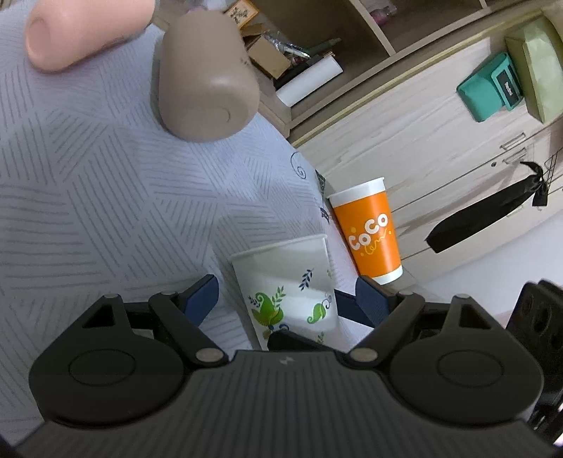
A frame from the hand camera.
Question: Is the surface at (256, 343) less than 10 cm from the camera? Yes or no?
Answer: No

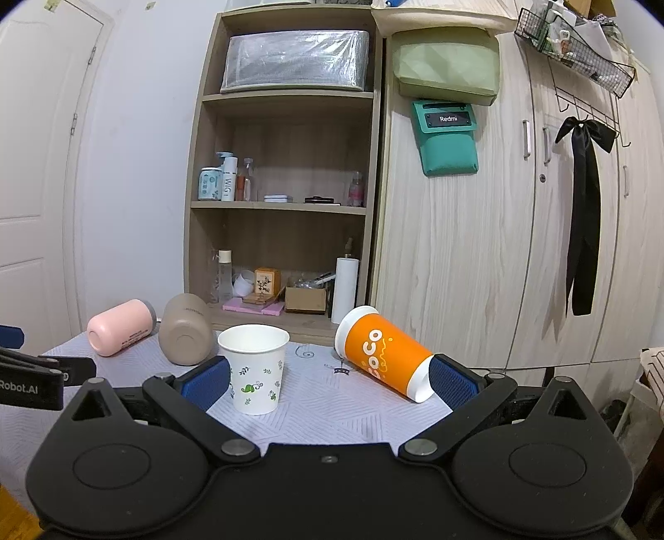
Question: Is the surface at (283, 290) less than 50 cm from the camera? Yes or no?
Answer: No

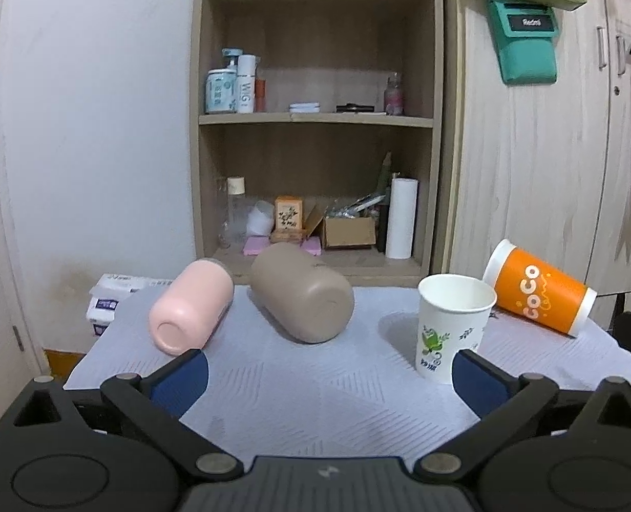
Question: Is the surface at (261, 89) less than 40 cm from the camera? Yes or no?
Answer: No

